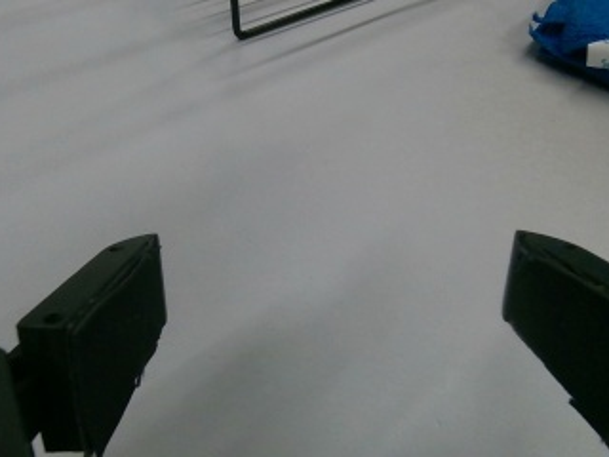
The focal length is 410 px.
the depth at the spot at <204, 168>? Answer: about 18.0 centimeters
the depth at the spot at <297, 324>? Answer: about 14.1 centimeters
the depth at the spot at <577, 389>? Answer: about 7.7 centimeters
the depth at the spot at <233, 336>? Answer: about 13.7 centimeters
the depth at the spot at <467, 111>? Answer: about 21.5 centimeters
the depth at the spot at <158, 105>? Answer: about 20.1 centimeters
